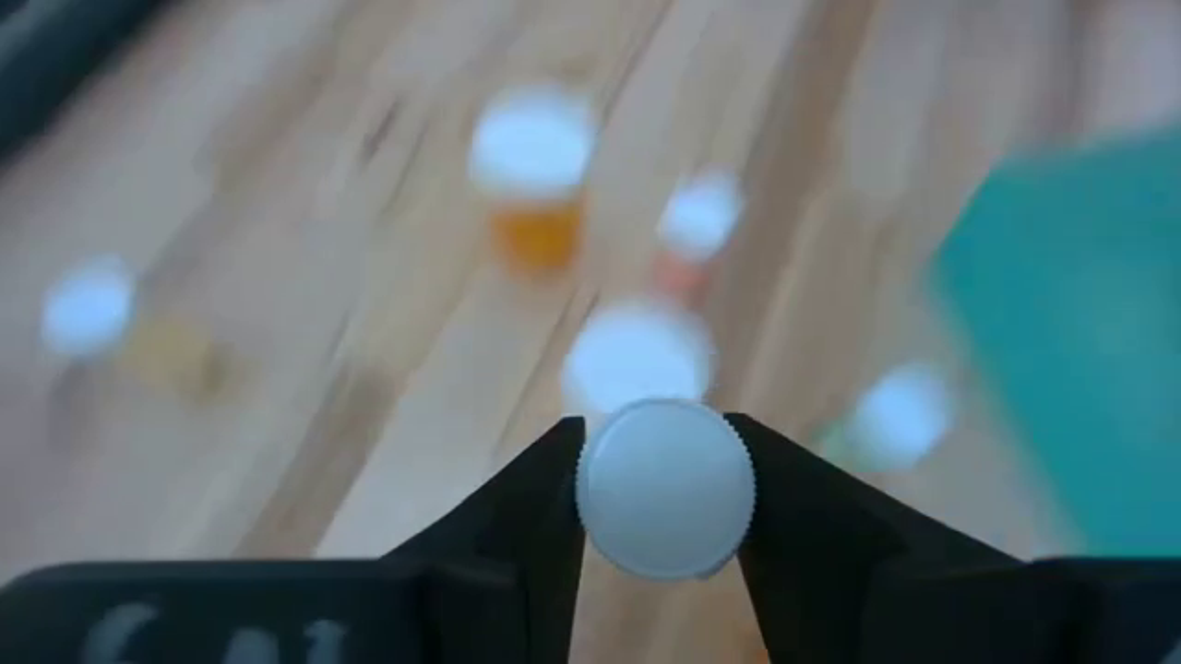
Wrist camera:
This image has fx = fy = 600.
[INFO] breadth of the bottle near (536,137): 4.4 cm
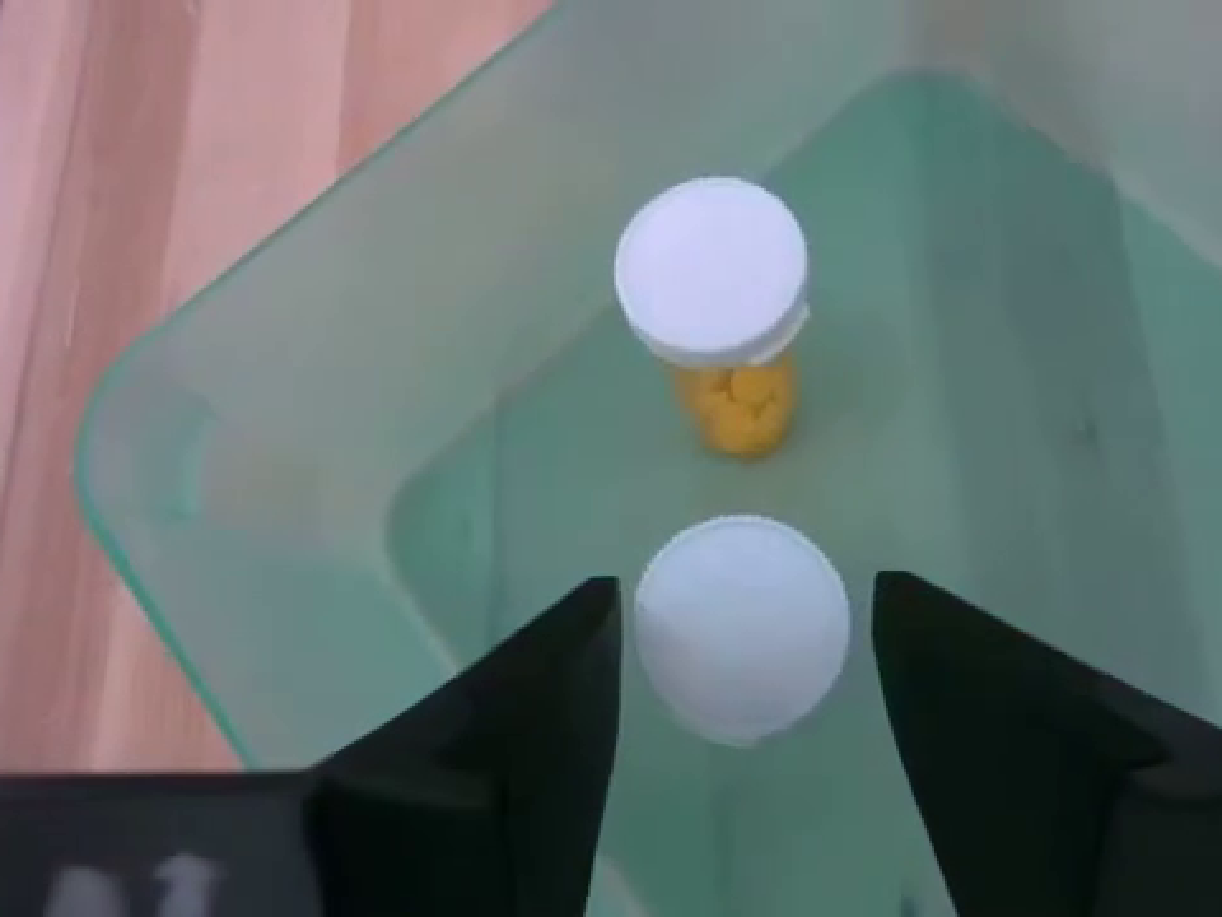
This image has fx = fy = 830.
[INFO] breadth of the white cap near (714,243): 2.6 cm
